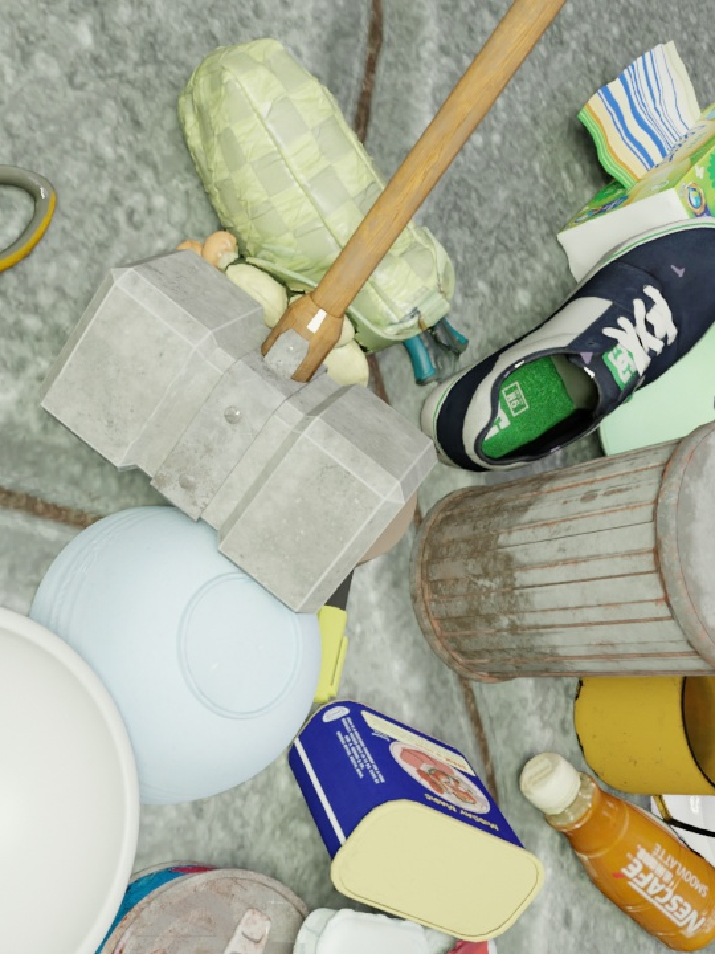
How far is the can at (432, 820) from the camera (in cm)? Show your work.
Opposite edges: (288, 762), (543, 882)
Actual size ≈ 14.4 cm
Apparent size = sqrt((543 - 288)^2 + (882 - 762)^2) = 282 px
Focal length ≈ 1210 px
Depth = focal length * actual size / apparent size = 1210 * 14.4 / 282 = 61.8 cm
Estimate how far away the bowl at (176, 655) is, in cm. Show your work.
Opposite edges: (112, 513), (266, 768)
Actual size ≈ 14.2 cm
Apparent size = sqrt((266 - 112)^2 + (768 - 513)^2) = 298 px
Depth = focal length * actual size / apparent size = 1210 * 14.2 / 298 = 57.7 cm
